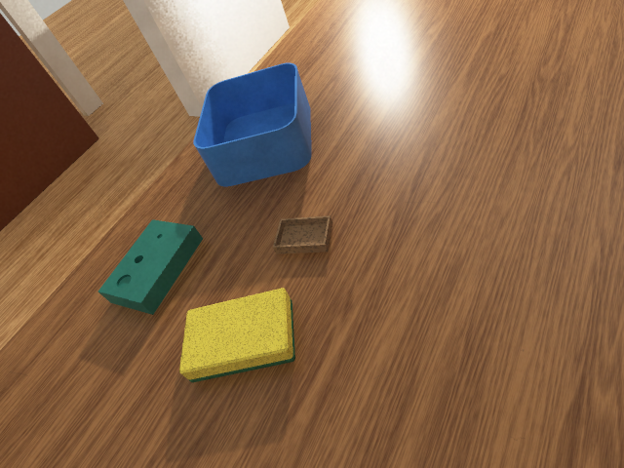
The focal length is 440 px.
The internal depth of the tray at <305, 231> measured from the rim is 1.1 centimetres.
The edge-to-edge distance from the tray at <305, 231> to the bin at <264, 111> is 10.3 centimetres.
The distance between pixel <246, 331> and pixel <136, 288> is 16.8 centimetres.
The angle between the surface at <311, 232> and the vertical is 90°.
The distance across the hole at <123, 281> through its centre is 1.9 centimetres.
